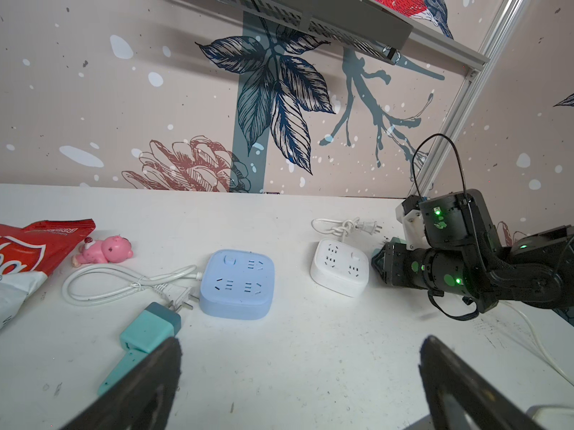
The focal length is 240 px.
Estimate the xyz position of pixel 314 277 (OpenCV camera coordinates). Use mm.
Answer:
(47, 99, 413)

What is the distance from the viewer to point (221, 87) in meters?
0.505

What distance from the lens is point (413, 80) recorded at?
25.09 inches

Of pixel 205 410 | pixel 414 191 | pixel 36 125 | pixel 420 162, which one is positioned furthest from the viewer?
pixel 414 191

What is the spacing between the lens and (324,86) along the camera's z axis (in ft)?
1.883

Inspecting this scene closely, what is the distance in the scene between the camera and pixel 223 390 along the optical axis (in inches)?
10.29

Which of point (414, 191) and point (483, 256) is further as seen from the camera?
point (414, 191)

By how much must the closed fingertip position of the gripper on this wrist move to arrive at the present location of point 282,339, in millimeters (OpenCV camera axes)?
(-9, 103, 224)

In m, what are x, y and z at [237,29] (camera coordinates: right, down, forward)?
(-0.094, -0.334, 0.464)

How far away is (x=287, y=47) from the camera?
506mm

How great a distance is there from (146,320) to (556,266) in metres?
0.418

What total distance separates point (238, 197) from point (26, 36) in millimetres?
406

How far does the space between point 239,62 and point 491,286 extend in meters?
0.542

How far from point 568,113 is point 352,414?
2.363 feet

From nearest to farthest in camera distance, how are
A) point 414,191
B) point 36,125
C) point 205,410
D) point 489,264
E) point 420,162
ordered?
point 205,410, point 489,264, point 36,125, point 420,162, point 414,191

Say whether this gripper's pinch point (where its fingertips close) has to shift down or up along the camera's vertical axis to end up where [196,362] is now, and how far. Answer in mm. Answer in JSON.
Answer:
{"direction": "down", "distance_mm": 104}

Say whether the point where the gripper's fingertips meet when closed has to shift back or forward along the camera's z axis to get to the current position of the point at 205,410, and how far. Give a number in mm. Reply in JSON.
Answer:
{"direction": "forward", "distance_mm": 150}

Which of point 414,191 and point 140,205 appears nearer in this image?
point 140,205

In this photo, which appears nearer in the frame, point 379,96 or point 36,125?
point 36,125

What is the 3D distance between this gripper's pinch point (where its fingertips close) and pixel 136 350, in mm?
233

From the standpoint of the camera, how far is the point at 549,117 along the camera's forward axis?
522 millimetres

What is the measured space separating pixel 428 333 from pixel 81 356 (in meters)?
0.451

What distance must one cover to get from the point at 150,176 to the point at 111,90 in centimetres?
16.4

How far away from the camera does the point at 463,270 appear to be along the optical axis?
285mm

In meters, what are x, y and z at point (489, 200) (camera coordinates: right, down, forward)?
(0.567, -0.038, 0.645)

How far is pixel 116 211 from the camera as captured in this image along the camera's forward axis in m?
0.448

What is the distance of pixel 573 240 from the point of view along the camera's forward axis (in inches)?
8.30
